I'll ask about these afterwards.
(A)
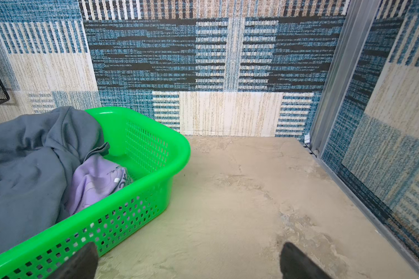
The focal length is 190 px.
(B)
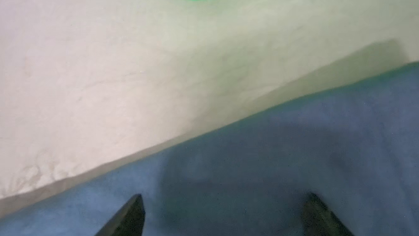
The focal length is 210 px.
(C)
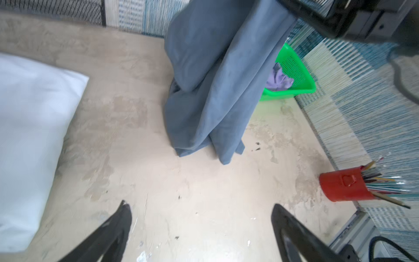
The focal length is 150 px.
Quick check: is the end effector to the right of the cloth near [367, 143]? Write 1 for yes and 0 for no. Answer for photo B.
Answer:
0
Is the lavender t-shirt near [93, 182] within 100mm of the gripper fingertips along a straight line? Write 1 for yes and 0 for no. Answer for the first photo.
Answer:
0
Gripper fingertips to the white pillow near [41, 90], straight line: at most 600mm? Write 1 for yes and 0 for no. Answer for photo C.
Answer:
1
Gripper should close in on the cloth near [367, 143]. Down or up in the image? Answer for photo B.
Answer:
Up.
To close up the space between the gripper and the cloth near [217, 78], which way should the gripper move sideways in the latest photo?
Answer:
Right.
